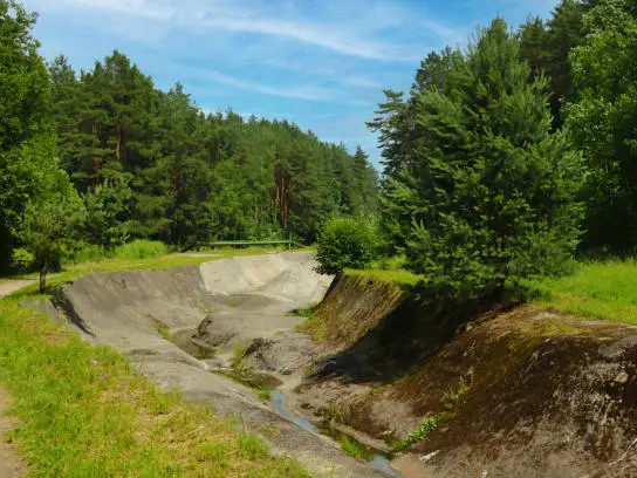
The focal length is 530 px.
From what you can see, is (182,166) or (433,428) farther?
(182,166)

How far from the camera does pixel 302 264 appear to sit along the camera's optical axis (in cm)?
5538

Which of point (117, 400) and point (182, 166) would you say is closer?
point (117, 400)

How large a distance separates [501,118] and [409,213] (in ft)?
14.5

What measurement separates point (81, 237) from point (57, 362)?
1304 centimetres

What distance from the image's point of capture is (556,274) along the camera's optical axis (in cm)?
1567

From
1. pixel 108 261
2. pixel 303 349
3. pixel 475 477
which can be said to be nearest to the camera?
pixel 475 477

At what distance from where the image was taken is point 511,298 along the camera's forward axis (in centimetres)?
1650

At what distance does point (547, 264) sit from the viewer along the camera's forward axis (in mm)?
15422

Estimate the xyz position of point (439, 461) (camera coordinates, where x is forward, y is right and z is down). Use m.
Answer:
(12.27, 2.83, 5.18)

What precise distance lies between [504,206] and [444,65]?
167 ft

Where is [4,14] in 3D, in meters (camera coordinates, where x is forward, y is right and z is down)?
(37.27, -22.28, -15.89)

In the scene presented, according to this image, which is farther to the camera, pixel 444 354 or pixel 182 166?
pixel 182 166

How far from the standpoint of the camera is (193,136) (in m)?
79.2

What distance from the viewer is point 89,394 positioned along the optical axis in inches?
447

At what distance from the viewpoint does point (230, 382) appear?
62.5 feet

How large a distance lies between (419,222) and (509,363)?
599 centimetres

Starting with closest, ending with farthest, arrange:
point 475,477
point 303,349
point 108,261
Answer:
point 475,477
point 303,349
point 108,261

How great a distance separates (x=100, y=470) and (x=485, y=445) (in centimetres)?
809

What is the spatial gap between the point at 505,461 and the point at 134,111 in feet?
215

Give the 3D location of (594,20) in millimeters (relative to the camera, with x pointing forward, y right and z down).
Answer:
(39328, 20673, -16371)

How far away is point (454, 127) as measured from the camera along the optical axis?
1679cm

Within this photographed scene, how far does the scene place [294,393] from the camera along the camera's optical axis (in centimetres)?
2035
